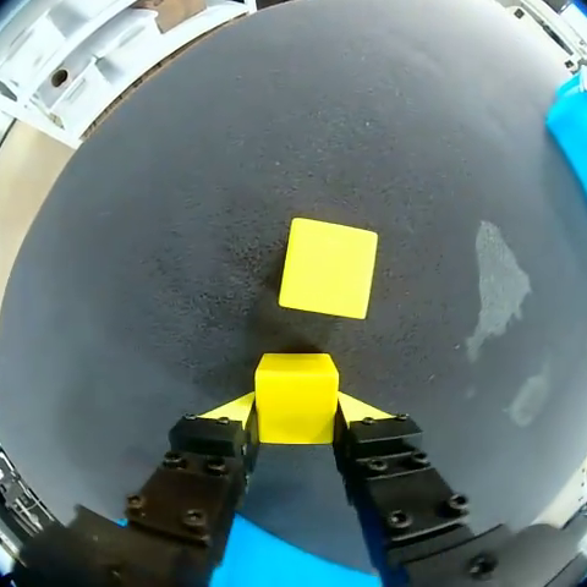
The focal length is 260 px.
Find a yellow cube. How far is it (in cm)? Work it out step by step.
Location: (296, 398)
Edge pixels: (254, 399), (338, 399)
Span in pixels = 338 - 254 = 84 px
Real span ≈ 3.0 cm
Distance from the camera = focal length · real span / span in pixels = 260 · 3.0 / 84 = 9.3 cm
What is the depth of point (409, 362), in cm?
11.6
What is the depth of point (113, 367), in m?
0.12
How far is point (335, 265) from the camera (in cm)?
8.4
